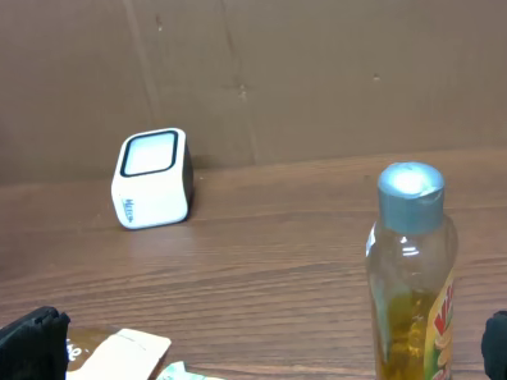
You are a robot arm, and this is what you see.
Vertical misalignment, gripper frame, to the brown packet: how much and which way in centimetres? Positive means down.
18.0
how far is the hand from the bottle located at (x=412, y=236) at the finger tips
I need it in centimetres.
11.8
In the approach direction, what's the distance between the fingertips and the brown packet in centimetres?
15.6
How far does the brown packet sit to either side of the jaws in centimetres? Use signs: + is right.
-13.0
